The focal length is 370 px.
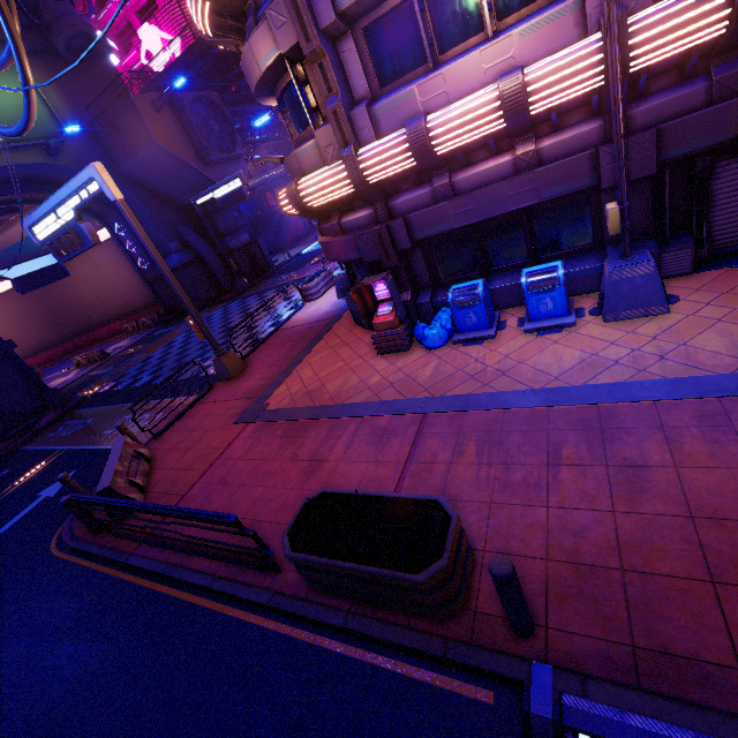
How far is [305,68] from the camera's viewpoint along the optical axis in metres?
8.46

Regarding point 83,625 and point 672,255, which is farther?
point 672,255

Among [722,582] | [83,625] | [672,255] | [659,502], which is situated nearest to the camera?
[722,582]

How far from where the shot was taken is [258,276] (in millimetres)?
32469

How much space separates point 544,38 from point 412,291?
5511 millimetres

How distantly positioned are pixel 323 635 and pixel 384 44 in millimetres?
10868

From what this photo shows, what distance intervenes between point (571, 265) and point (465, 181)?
3.14m

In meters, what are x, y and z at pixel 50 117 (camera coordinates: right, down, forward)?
(-19.35, -15.29, 22.39)

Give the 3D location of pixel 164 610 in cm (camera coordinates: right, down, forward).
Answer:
(-325, 384, 586)

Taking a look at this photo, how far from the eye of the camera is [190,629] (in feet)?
17.7

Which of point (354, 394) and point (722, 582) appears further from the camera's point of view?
point (354, 394)

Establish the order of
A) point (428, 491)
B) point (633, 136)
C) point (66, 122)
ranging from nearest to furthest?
point (428, 491), point (633, 136), point (66, 122)

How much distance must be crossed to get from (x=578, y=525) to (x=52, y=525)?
39.7ft

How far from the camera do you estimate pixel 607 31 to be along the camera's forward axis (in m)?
5.51

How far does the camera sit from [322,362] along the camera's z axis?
1122 centimetres

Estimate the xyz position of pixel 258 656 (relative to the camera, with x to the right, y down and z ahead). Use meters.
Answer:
(-1.39, 3.64, 4.67)

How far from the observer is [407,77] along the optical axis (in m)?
7.98

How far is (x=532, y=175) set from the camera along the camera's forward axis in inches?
304

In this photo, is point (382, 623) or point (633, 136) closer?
point (382, 623)

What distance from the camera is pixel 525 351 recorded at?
25.2 feet

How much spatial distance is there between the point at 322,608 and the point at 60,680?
4.40 meters

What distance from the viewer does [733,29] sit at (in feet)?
17.8

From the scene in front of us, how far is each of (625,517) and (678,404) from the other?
211 centimetres
